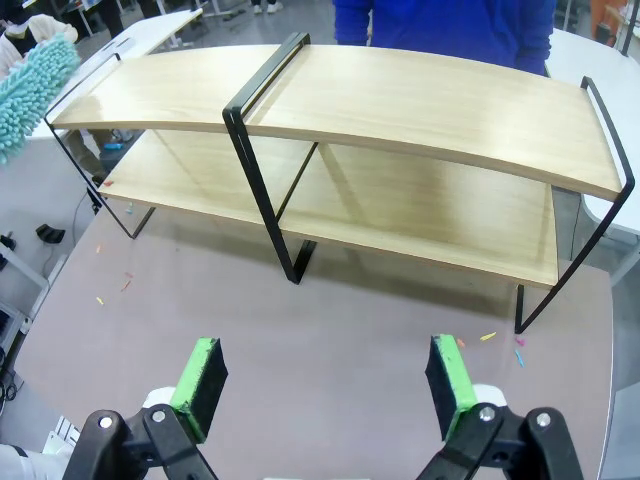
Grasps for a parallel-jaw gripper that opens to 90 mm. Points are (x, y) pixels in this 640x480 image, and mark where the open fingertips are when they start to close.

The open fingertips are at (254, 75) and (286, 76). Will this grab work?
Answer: Yes

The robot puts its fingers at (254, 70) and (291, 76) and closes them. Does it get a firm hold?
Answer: Yes

